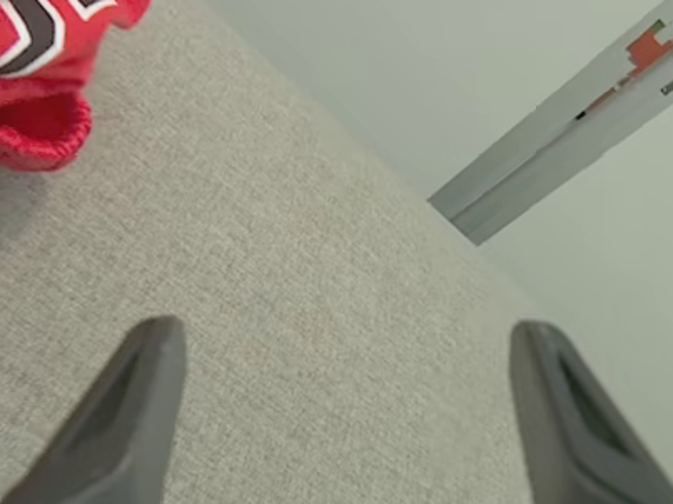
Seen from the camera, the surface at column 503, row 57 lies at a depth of 71 cm.
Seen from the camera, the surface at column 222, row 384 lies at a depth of 25 cm.
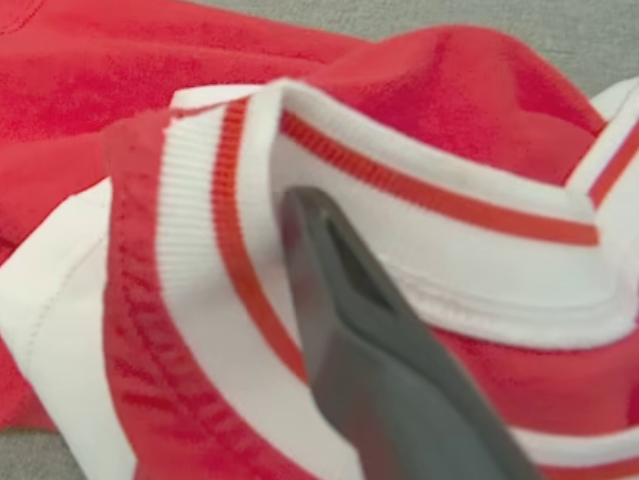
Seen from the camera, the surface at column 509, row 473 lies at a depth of 8 cm.
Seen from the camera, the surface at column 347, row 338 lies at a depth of 9 cm.
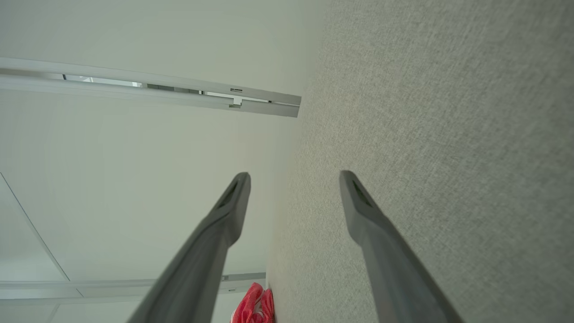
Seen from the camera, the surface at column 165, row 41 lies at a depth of 58 cm.
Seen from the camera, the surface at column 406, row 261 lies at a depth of 6 cm.
